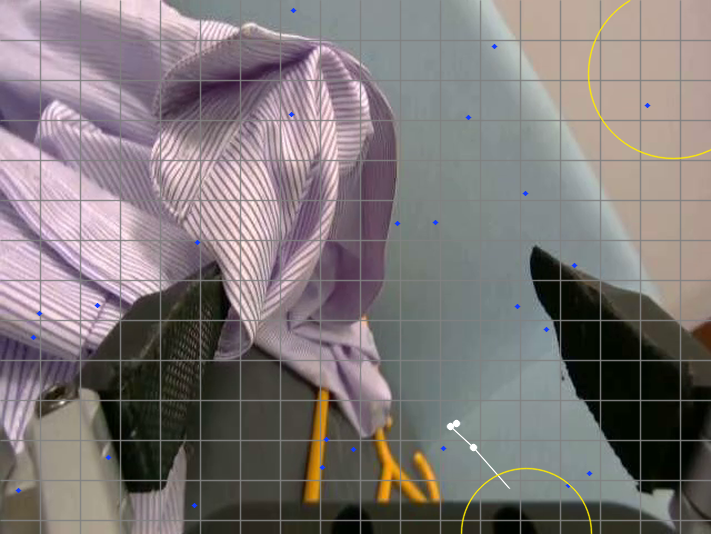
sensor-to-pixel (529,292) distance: 49.1 centimetres.
